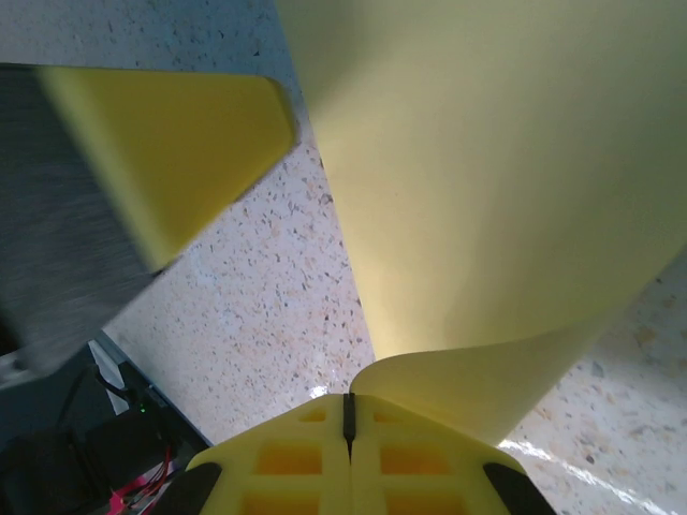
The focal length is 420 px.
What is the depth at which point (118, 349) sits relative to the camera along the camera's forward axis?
500mm

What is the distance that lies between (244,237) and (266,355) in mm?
63

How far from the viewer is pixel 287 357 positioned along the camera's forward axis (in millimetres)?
196

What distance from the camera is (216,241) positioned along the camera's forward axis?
0.684 feet

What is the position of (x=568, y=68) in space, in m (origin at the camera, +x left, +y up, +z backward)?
(-0.041, 0.036, -0.077)

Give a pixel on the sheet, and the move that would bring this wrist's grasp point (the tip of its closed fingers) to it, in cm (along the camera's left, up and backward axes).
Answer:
(483, 161), offset (-3.0, 5.7, -0.1)

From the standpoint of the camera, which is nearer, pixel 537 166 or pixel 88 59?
pixel 537 166

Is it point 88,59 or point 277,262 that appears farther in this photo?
point 88,59

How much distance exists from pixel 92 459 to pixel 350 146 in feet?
1.291

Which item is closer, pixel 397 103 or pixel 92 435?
pixel 397 103

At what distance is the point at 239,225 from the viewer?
18.6 cm

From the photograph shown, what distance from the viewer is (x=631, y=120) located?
0.238 ft

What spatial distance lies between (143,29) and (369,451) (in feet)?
0.679

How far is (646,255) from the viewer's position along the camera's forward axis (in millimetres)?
78

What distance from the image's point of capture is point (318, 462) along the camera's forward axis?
64 mm

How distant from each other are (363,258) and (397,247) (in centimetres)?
1.6

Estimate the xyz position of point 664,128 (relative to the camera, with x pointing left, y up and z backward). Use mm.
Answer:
(-54, 23, -70)

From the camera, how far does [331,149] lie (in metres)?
0.129
